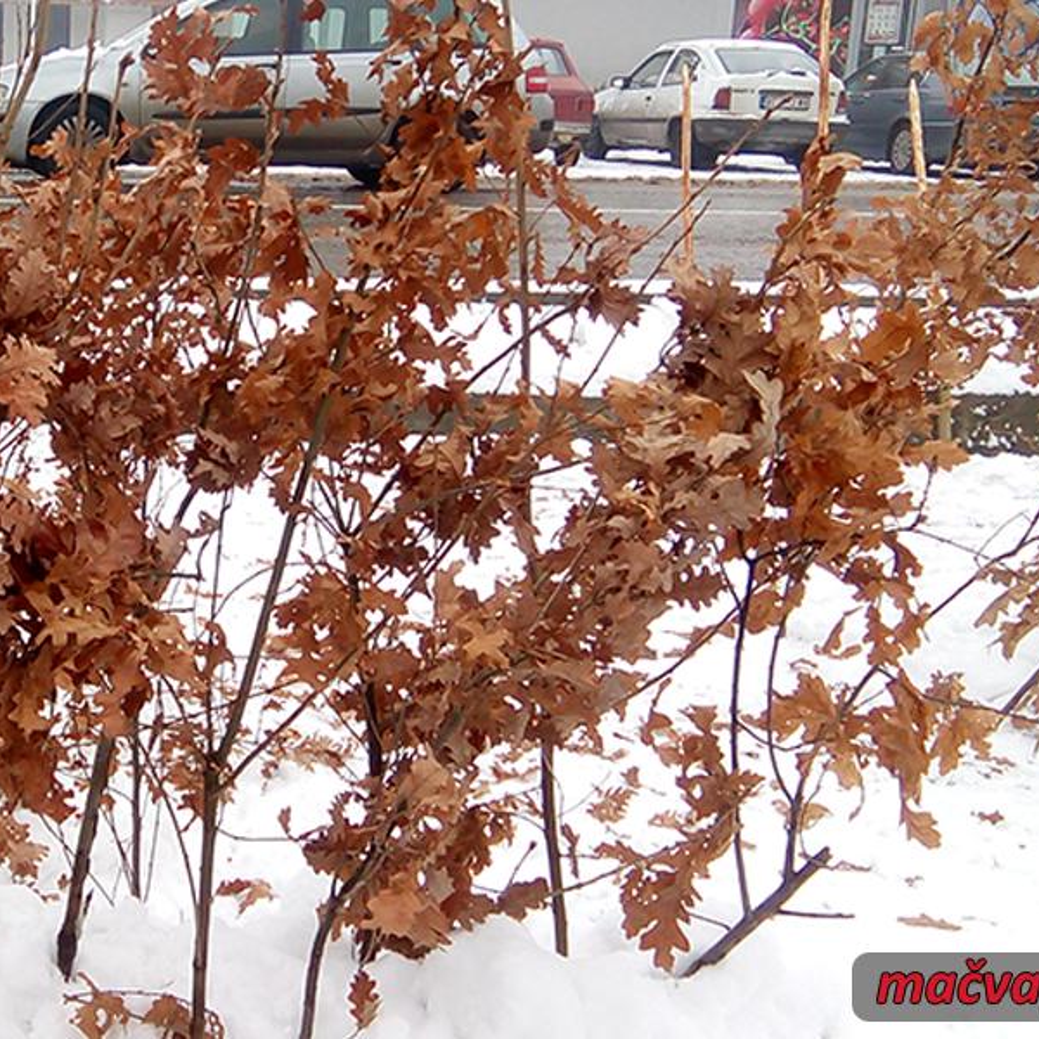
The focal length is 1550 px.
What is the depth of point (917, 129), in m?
5.391
